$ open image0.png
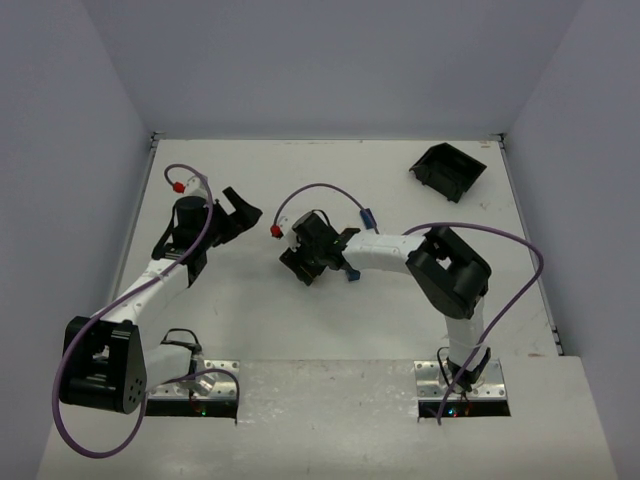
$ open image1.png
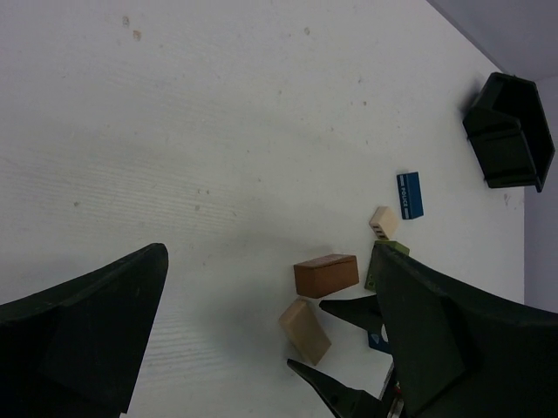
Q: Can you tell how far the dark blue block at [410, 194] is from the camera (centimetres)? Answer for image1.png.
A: about 44.0 cm
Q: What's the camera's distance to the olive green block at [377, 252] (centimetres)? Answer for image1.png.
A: about 13.1 cm
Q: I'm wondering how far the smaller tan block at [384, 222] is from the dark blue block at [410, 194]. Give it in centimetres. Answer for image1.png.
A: about 6.6 cm
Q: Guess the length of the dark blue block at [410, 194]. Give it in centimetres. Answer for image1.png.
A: about 5.9 cm
